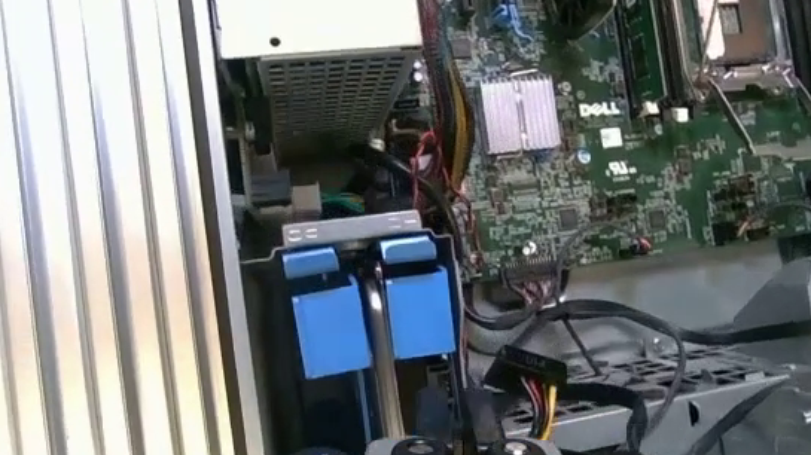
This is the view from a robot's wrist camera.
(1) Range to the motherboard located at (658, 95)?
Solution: 34 cm
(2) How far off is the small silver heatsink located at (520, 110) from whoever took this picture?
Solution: 34 cm
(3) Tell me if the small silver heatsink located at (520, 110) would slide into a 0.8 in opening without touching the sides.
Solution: No
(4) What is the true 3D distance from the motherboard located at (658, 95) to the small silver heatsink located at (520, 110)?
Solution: 8 cm
